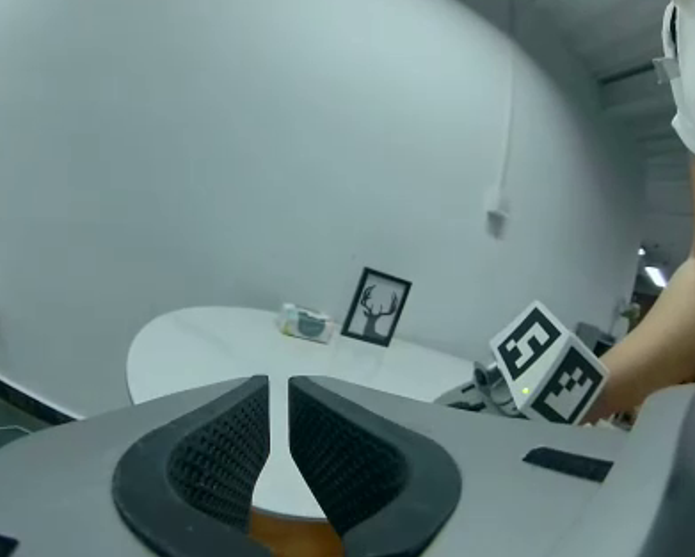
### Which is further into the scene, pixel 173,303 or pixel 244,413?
pixel 173,303

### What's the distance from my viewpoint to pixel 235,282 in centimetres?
74.2

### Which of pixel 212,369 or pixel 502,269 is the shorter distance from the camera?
pixel 212,369

